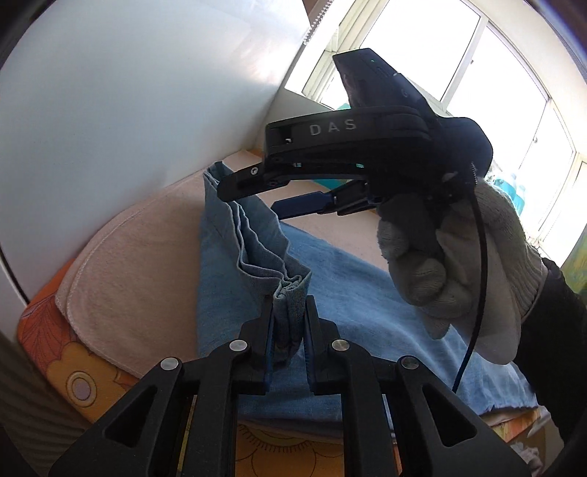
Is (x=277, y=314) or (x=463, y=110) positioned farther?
(x=463, y=110)

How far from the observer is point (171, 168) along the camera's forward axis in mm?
267

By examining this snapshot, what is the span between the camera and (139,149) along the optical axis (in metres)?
0.183

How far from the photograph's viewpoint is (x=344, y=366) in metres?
0.069

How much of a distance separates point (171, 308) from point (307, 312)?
0.115m

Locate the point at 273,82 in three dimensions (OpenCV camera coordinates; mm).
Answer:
(-43, -398, 452)

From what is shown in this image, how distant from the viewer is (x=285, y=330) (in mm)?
111

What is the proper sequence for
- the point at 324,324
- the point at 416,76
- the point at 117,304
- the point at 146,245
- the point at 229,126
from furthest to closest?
1. the point at 416,76
2. the point at 229,126
3. the point at 146,245
4. the point at 117,304
5. the point at 324,324

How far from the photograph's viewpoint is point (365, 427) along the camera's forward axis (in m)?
0.041

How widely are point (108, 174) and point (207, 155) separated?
231 mm

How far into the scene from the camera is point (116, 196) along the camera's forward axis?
17.9cm

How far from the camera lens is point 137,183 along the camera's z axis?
20.9 centimetres

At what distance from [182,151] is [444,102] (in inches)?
61.19

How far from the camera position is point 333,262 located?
0.303 metres

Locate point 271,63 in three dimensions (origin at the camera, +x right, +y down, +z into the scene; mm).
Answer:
(-41, -382, 362)

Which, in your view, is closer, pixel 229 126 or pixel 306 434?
pixel 306 434

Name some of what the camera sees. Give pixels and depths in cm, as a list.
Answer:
- white wall (128, 91): 12.0 cm
- light blue pants (352, 304): 25.3 cm
- pinkish towel (146, 271): 16.6 cm

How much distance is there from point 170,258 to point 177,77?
0.192 meters
